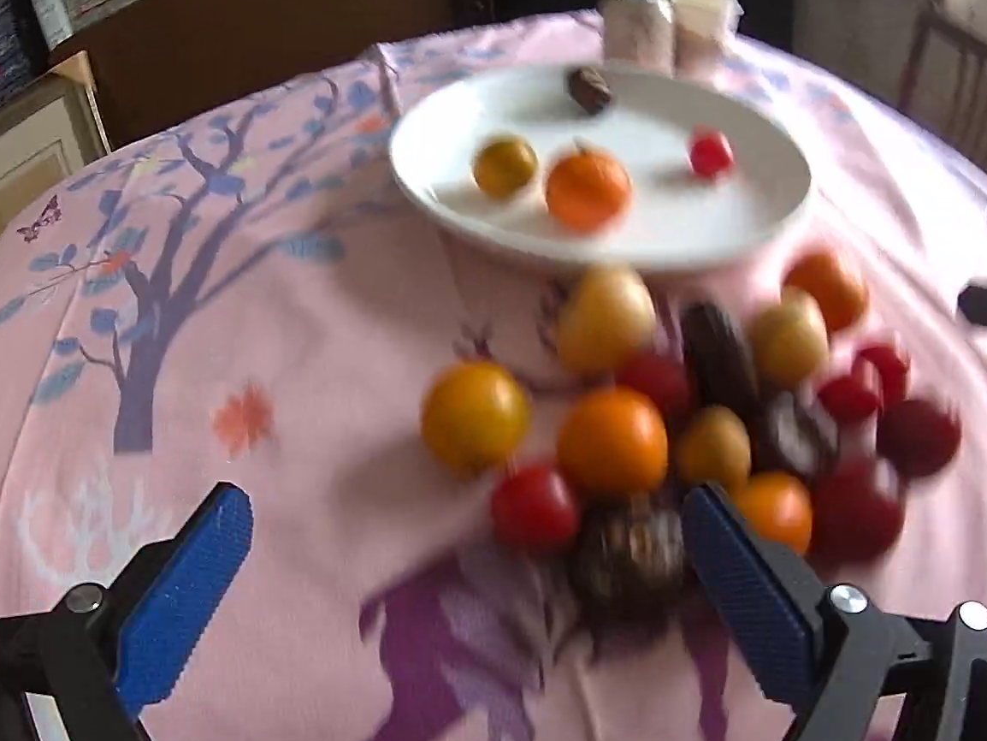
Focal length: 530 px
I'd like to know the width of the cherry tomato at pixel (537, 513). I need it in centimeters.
2.6 cm
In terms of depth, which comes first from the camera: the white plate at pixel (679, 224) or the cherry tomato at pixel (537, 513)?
The cherry tomato
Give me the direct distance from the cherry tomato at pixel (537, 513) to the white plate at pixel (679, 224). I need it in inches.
7.3 in
